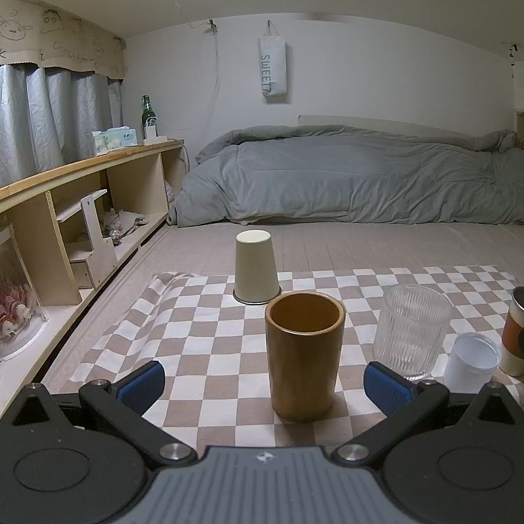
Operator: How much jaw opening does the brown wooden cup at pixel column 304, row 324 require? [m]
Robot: 0.065
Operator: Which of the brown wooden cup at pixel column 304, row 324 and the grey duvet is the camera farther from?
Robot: grey duvet
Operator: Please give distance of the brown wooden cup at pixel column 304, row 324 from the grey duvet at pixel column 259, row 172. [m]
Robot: 0.897
